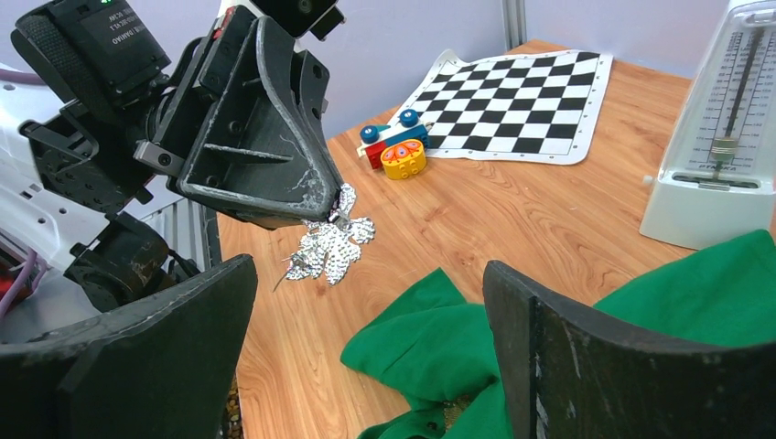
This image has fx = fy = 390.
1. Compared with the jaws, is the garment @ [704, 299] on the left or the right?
Right.
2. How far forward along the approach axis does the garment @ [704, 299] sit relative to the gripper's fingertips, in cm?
7cm.
